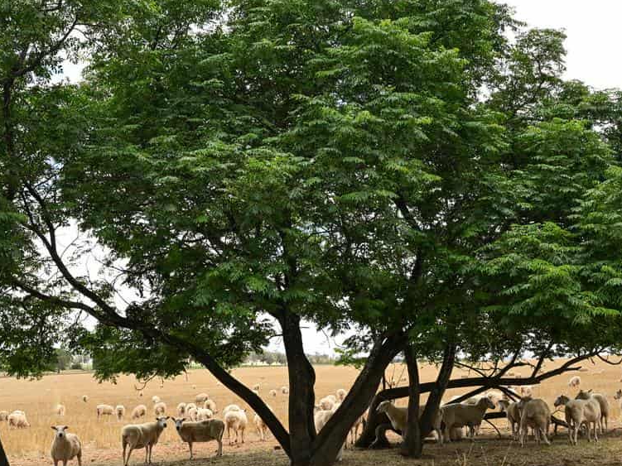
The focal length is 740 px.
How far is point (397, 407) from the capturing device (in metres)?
21.9

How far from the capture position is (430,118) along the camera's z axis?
474 inches

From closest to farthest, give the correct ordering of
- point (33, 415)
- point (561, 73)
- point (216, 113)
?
1. point (216, 113)
2. point (561, 73)
3. point (33, 415)

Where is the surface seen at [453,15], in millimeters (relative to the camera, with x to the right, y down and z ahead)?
(2917, -4491, 15748)

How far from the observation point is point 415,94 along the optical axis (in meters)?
12.6

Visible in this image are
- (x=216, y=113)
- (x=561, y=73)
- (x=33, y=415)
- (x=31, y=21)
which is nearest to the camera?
(x=31, y=21)

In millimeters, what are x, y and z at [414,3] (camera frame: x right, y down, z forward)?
(2165, -4842, 16057)

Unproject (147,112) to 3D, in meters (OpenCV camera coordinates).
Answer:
(-3.18, -2.36, 14.30)

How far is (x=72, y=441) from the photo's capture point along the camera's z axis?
684 inches

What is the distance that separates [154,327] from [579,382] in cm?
3800

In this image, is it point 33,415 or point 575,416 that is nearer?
point 575,416

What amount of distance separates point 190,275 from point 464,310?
5.01 m

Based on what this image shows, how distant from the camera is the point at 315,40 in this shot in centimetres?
1513

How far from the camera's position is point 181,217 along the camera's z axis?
38.5ft

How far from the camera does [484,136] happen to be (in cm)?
1419

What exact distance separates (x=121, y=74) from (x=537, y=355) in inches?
521

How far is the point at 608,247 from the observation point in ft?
41.9

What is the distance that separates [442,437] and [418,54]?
44.2ft

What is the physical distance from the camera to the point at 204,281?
11.5 meters

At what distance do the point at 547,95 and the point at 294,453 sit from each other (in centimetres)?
1055

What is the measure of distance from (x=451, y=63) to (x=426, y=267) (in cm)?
373

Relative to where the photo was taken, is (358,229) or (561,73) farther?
(561,73)
